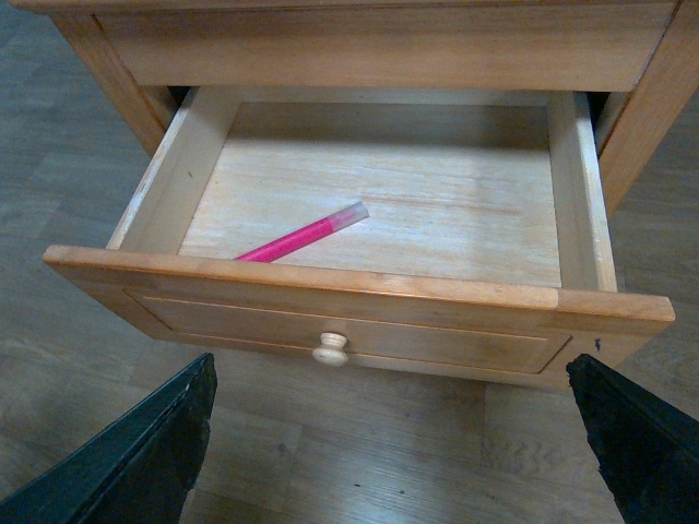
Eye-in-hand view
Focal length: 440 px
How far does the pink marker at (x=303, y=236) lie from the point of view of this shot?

37.8 cm

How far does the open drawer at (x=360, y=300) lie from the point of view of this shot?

24.5 cm

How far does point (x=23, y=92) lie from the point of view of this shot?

107.3 cm

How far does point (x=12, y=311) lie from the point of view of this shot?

75.2 cm

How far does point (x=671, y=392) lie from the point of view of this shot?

56.5 cm

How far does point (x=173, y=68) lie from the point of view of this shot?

33.6 cm

